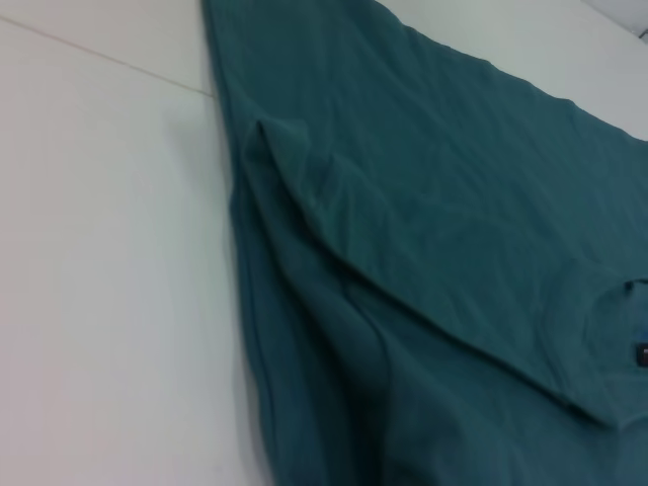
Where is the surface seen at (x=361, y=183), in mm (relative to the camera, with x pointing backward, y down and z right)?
(-318, -33, 23)

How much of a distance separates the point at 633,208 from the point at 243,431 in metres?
0.436

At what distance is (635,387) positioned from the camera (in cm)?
34.1

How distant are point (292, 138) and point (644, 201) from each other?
0.383 m

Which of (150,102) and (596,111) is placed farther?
(596,111)

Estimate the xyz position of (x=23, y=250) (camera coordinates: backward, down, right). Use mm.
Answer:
(-199, 1, -94)

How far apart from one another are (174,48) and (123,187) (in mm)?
109

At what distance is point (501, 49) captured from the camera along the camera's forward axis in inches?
23.61

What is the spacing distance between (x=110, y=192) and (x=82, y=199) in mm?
12

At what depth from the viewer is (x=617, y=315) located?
38.2cm

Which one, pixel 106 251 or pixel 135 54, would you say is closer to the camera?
pixel 106 251

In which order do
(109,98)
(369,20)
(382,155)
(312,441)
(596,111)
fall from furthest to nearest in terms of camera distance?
(596,111)
(369,20)
(382,155)
(109,98)
(312,441)

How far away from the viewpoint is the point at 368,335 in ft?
0.771

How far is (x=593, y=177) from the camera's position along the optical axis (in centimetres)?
51.1

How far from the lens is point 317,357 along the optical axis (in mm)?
231

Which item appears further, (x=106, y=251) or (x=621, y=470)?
(x=621, y=470)

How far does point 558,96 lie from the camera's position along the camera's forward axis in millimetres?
601

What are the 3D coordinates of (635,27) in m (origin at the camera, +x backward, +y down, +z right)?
(-1.021, -0.361, 0.522)

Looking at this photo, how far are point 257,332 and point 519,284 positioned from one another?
177mm

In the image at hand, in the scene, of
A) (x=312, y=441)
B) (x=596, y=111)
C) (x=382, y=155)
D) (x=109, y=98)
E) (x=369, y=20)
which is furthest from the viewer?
(x=596, y=111)

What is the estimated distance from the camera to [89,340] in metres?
0.191

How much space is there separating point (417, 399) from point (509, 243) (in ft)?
0.551

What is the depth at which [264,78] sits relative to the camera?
33.6 cm
